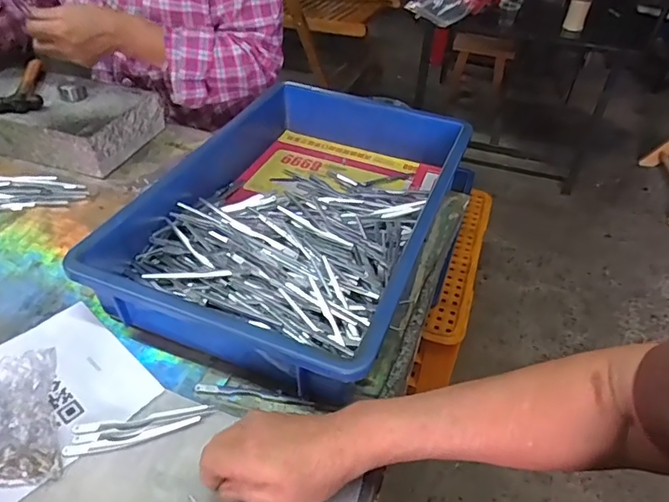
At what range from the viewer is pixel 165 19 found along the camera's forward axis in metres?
0.75

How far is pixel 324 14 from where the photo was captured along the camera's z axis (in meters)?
1.74

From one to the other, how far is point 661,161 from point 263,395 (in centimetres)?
155.9

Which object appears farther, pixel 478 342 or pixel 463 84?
pixel 463 84

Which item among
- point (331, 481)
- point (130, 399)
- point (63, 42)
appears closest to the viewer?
point (331, 481)

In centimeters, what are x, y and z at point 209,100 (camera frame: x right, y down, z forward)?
(-19.8, -23.9, 81.3)

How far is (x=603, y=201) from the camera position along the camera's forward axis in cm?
145.8

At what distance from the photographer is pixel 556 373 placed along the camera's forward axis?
0.34m

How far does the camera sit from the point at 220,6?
0.73 meters

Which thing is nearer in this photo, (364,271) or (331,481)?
(331,481)

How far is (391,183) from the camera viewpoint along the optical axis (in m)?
0.67

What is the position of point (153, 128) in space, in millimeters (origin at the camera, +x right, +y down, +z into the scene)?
(-261, -177, 742)

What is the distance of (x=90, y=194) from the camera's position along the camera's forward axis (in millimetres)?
641

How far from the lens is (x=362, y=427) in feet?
1.14

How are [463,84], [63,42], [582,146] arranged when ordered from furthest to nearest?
[463,84], [582,146], [63,42]

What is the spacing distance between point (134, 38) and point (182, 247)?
1.140ft

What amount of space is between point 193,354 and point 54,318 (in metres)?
0.14

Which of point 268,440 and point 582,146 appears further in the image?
point 582,146

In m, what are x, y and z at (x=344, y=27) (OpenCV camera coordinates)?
(0.032, -0.749, 1.714)

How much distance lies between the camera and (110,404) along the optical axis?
430 mm

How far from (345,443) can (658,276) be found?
122.4 cm

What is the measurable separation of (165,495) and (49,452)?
0.318 feet

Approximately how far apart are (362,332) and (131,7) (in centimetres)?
60.5
